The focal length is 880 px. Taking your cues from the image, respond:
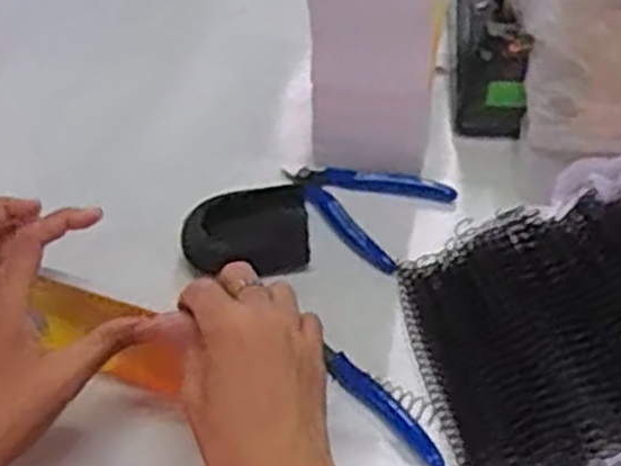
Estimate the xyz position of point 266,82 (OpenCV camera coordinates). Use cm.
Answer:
(-3.8, -12.3, 72.5)

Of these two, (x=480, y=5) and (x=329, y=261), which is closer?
(x=329, y=261)

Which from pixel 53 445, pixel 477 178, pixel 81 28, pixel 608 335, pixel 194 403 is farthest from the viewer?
pixel 81 28

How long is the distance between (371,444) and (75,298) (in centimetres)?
18.6

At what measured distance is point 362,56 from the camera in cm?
57.3

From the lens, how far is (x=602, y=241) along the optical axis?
0.569m

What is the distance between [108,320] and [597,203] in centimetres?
31.2

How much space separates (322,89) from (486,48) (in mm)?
119

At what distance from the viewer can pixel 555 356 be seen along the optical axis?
0.570 metres

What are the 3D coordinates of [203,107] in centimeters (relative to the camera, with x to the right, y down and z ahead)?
(-8.7, -10.1, 70.5)

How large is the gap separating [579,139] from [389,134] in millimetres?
126

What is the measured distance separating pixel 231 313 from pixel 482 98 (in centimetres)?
30.4

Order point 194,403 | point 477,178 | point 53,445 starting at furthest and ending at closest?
1. point 477,178
2. point 53,445
3. point 194,403

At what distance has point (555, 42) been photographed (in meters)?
0.540

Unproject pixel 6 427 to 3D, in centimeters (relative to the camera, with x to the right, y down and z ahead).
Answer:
(-15.4, 9.8, 43.6)

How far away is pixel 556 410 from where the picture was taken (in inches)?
22.27

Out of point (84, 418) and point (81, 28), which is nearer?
point (84, 418)

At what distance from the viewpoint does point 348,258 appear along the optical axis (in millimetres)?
590

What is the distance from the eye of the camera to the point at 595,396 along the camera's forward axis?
0.565m

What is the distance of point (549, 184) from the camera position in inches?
23.66

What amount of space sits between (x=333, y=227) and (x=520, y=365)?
0.150 metres

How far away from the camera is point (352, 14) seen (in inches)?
21.64
